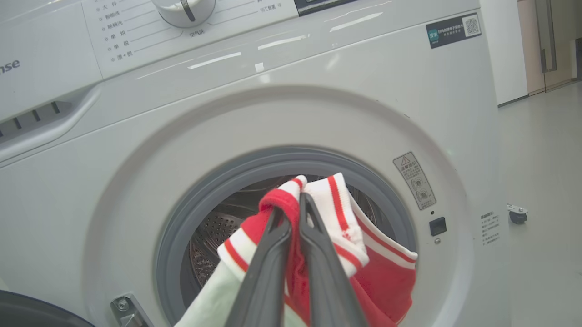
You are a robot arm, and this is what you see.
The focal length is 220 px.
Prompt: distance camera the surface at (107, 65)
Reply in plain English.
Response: Approximately 19.7 cm.

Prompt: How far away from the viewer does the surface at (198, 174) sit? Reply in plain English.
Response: About 23.7 cm.

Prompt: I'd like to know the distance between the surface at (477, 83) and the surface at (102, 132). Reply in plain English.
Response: I get 39.6 cm.

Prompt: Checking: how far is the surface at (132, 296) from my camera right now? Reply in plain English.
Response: Around 25.5 cm.

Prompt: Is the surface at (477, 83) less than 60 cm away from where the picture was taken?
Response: yes

